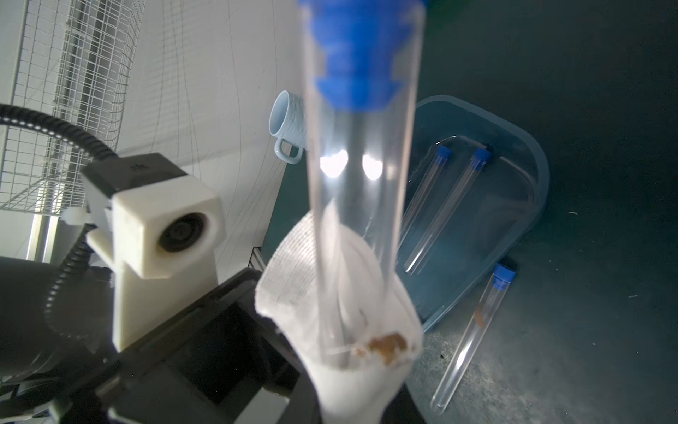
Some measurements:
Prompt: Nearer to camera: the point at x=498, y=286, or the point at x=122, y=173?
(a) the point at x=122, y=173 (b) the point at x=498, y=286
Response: (a)

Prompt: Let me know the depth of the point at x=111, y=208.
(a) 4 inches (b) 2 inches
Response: (a)

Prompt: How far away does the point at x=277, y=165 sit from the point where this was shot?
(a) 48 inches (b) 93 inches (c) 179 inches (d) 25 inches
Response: (d)

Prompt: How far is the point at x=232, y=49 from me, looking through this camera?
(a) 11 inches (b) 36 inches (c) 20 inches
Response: (c)

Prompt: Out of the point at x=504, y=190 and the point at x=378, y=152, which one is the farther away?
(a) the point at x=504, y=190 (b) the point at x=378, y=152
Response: (a)

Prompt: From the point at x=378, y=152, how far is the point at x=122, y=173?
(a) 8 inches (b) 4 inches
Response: (b)

